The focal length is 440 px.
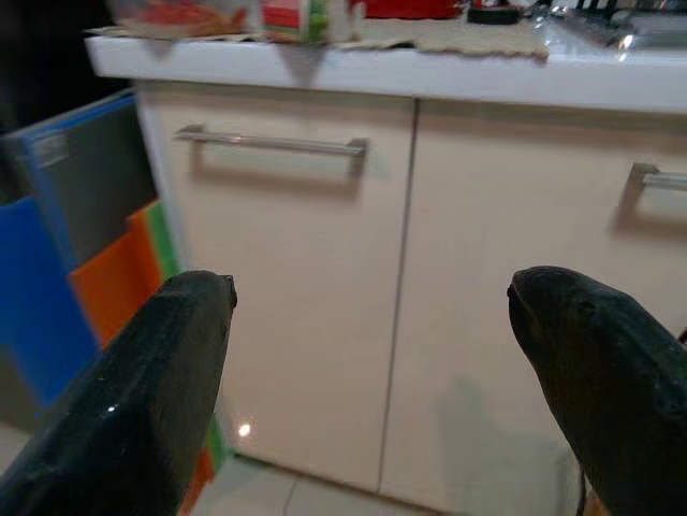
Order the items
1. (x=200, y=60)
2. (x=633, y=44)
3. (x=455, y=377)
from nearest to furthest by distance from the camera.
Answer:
(x=633, y=44) < (x=200, y=60) < (x=455, y=377)

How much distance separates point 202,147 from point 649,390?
18.56 inches

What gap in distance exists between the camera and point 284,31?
361mm

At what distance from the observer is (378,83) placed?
1.233 feet

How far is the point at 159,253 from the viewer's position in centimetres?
55.4

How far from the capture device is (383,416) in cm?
62.3

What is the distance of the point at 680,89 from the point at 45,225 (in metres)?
0.582

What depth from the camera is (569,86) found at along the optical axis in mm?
333

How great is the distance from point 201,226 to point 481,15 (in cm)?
41.6

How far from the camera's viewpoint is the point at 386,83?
374mm

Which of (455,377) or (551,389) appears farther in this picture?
(455,377)

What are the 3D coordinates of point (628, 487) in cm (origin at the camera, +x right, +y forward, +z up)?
(4.4, 6.7, -3.6)

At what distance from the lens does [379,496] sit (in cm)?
81.6

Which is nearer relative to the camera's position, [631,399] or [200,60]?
[631,399]

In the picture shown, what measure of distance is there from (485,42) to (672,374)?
1.201ft

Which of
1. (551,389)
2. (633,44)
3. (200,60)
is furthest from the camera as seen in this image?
(200,60)

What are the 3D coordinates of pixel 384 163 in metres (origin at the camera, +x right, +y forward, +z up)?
(0.040, 0.423, 0.088)

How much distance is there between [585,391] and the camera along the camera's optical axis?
0.075 m

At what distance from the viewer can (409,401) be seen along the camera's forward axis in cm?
58.8

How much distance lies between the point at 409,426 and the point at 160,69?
54.4 cm

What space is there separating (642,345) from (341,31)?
0.373 metres

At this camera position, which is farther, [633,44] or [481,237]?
[481,237]

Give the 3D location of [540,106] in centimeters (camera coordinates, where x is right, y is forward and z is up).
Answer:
(16.2, 35.5, 12.2)
